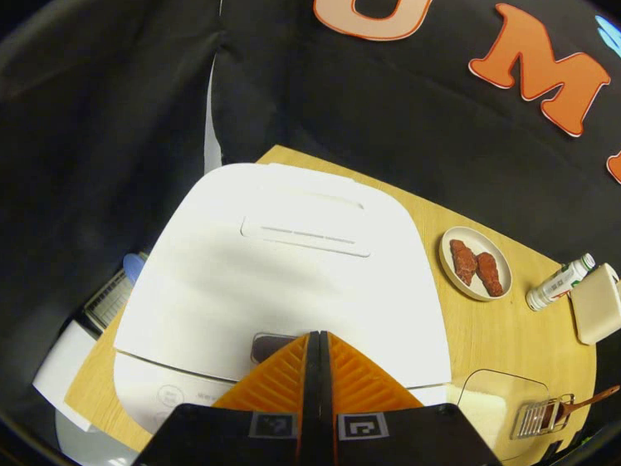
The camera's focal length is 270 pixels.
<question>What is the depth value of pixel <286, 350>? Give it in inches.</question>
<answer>4.9 inches</answer>
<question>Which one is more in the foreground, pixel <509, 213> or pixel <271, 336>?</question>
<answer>pixel <271, 336></answer>
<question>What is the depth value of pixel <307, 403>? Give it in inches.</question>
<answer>3.1 inches</answer>
